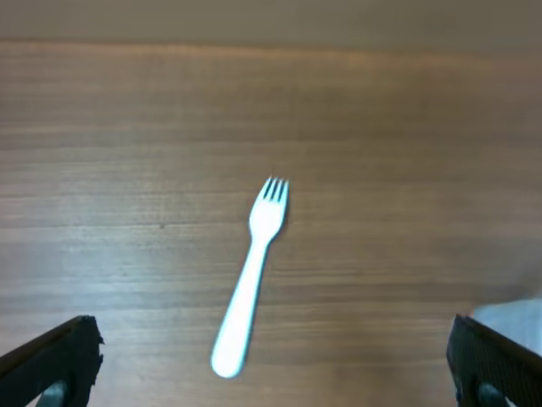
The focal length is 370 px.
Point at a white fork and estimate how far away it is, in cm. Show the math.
Pixel: (269, 207)
Edges: (222, 377), (277, 178)
Span in pixels = √((277 − 222)² + (377 − 178)²) = 206 px
Real span ≈ 16.3 cm
Depth = focal length × real span ÷ span in pixels = 370 × 16.3 ÷ 206 = 29.3 cm
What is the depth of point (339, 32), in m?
0.319
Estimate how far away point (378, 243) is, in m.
0.301
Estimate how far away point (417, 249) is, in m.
0.299
